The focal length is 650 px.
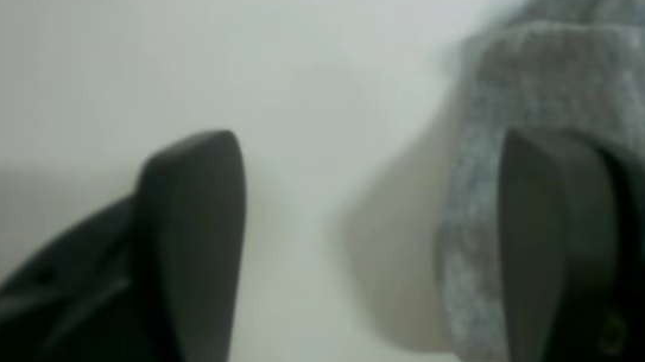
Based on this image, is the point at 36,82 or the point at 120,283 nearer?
the point at 120,283

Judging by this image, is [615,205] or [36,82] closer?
[615,205]

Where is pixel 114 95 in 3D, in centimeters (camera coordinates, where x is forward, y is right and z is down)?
(22.2, -6.8, -2.8)

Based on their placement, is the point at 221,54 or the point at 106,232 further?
the point at 221,54

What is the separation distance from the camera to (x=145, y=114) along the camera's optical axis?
218mm

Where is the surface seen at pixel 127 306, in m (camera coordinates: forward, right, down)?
(0.085, -0.025, 0.016)

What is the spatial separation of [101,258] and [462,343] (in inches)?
4.31

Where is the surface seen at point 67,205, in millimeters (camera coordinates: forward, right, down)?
(230, -86, 9)

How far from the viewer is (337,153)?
193 millimetres

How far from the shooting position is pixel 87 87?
0.226 m

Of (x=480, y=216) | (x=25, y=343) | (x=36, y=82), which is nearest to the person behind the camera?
(x=25, y=343)

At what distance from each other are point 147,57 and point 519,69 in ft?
0.395

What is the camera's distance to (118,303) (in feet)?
0.273

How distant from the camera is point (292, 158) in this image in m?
0.198

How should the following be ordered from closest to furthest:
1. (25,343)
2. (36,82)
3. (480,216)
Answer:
(25,343), (480,216), (36,82)

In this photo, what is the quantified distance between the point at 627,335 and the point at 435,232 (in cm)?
9.5

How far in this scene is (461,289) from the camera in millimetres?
165

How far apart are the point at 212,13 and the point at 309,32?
0.111 feet

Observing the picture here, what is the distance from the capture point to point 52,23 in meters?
0.232

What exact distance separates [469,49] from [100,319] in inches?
5.11

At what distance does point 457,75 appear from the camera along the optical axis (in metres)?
0.179

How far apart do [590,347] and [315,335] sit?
0.403 feet

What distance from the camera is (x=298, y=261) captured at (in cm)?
19.7
